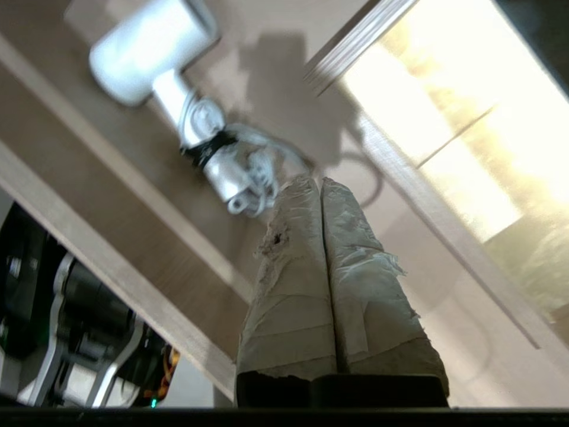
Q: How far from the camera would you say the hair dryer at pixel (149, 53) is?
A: 36.6 cm
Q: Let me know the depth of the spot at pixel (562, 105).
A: 39.5 cm
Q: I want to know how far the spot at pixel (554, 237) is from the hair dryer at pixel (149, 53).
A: 46.8 cm
